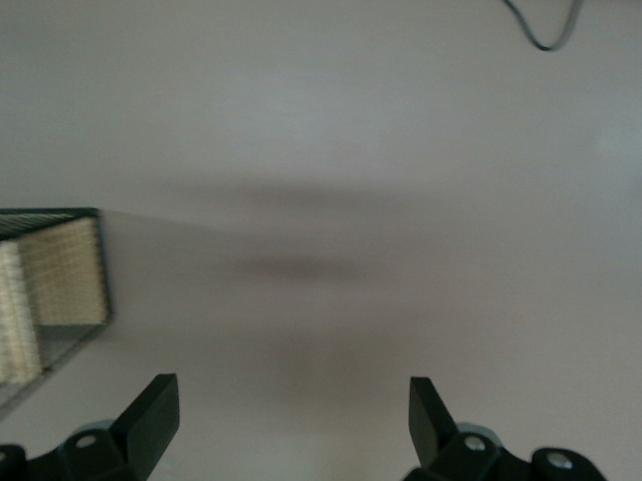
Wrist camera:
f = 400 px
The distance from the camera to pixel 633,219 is 55.5 cm.
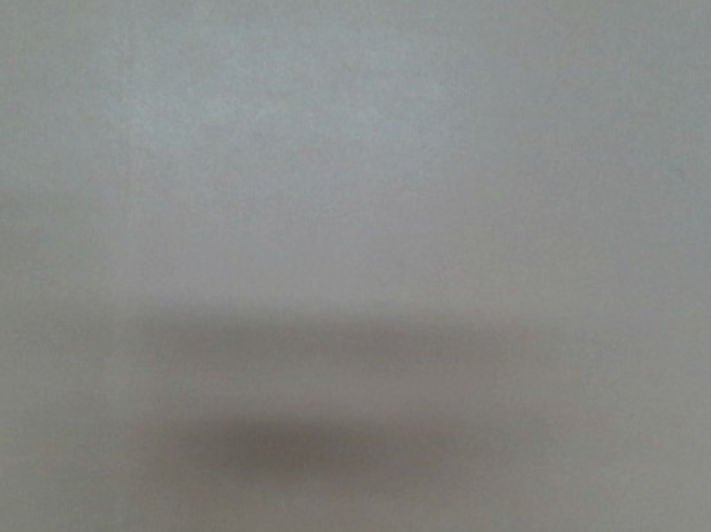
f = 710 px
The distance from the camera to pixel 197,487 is 49.3 cm.
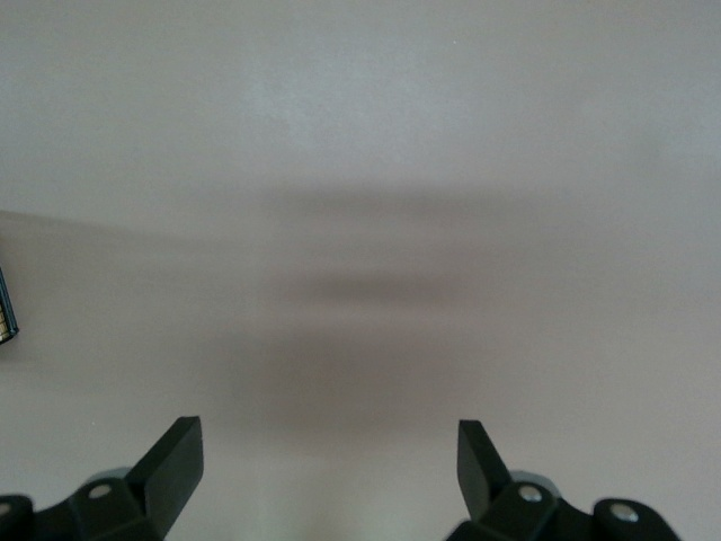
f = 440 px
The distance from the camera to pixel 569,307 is 52.8 cm.
